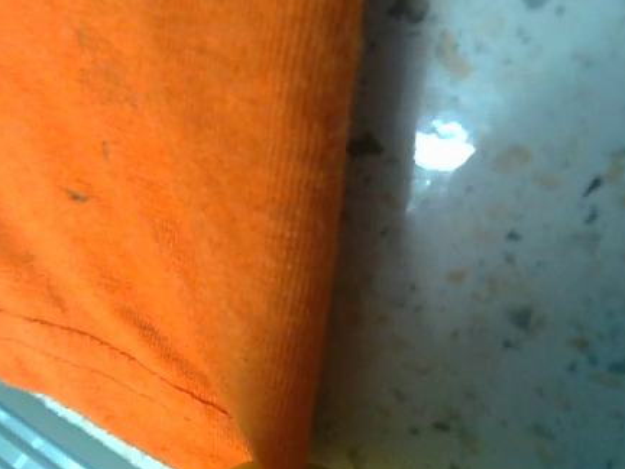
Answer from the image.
depth to the surface at (110, 148): 7.6 cm.
estimated depth of the surface at (313, 332): 6.9 cm.
the surface at (33, 378) distance from viewpoint: 11.3 cm.
estimated depth of the surface at (394, 112): 5.7 cm.
lens-to-surface at (28, 436) distance: 16.7 cm.
Distance (the surface at (313, 332), the surface at (394, 112)): 2.8 cm.
camera depth of the surface at (557, 429): 6.4 cm.
